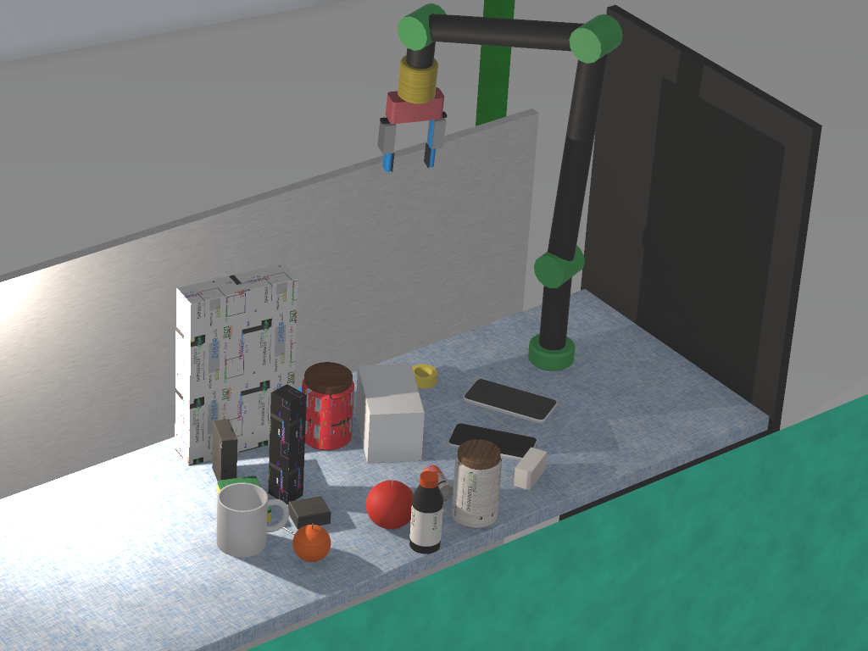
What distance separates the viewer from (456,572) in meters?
4.247

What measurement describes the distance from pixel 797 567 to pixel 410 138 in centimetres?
318.9

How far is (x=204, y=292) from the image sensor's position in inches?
188.09

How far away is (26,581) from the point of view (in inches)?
181.84

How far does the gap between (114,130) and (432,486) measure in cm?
324.2

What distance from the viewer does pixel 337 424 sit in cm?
494.1

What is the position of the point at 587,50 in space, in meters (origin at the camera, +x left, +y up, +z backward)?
(-0.254, 0.455, -4.872)

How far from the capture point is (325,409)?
4921 mm

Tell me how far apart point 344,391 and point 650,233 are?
0.690 metres

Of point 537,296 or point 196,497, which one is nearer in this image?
point 196,497

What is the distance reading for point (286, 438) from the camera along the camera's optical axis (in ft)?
15.638

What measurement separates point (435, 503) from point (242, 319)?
17.58 inches

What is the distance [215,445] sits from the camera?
15.939 ft

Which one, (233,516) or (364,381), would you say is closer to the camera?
(233,516)

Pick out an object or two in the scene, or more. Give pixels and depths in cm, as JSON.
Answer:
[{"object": "block", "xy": [530, 469], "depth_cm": 489.3}]

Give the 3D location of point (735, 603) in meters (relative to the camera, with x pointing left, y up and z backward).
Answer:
(-0.482, -0.446, -4.715)

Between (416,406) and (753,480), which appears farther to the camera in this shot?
(416,406)

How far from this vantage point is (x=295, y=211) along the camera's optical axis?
518.9 centimetres
